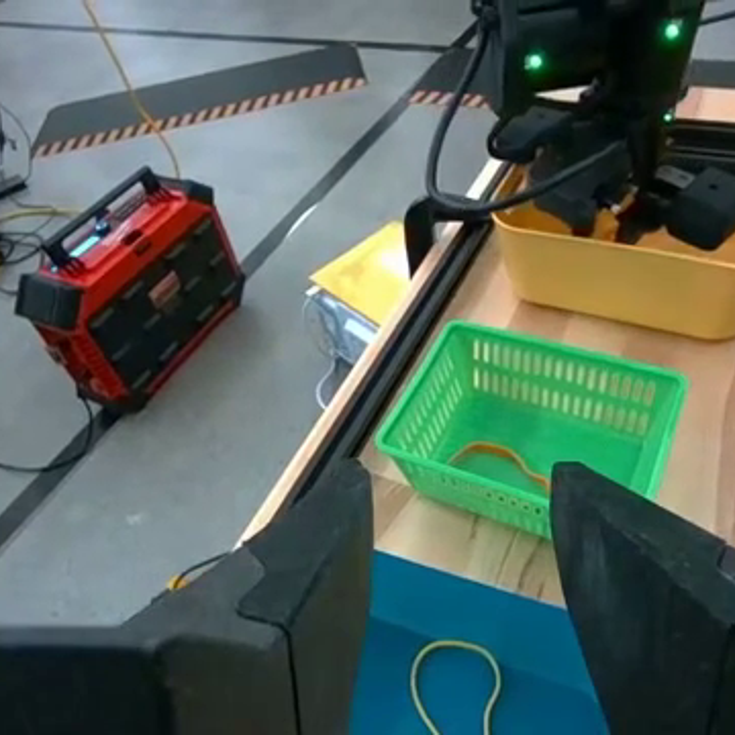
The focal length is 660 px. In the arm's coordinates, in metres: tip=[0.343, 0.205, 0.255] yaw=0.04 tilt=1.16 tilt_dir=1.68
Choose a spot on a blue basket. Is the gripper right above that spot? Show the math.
Blue basket: pixel (419, 633)
Where the gripper would land: below the picture
Gap right in the picture ≈ -0.041 m
Gap up in the picture ≈ 0.092 m
Picture right, in the arm's axes = (cos(yaw), sin(yaw)) = (cos(0.04), sin(0.04)) = (0.999, 0.040)
Picture up, in the arm's axes = (-sin(yaw), cos(yaw)) = (-0.040, 0.999)
Move = gap right × picture right + gap up × picture up = -0.041 × (0.999, 0.040) + 0.092 × (-0.040, 0.999) = (-0.045, 0.090) m
Target = tip + move = (0.343, 0.205) + (-0.045, 0.090) = (0.298, 0.295) m
Distance to move = √((-0.045)² + 0.090²) = 0.101 m
Lined up (within 0.02 m)? 0.101 ≥ 0.02, so no
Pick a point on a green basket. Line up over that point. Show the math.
Green basket: pixel (531, 417)
Where the gripper would land: below the picture
Gap right in the picture ≈ 0.037 m
Gap up in the picture ≈ 0.231 m
Picture right, in the arm's axes = (cos(yaw), sin(yaw)) = (cos(0.04), sin(0.04)) = (0.999, 0.040)
Picture up, in the arm's axes = (-sin(yaw), cos(yaw)) = (-0.040, 0.999)
Move = gap right × picture right + gap up × picture up = 0.037 × (0.999, 0.040) + 0.231 × (-0.040, 0.999) = (0.028, 0.232) m
Target = tip + move = (0.343, 0.205) + (0.028, 0.232) = (0.371, 0.437) m
Distance to move = √(0.028² + 0.232²) = 0.234 m
Lined up already (within 0.02 m)? 0.234 ≥ 0.02, so no
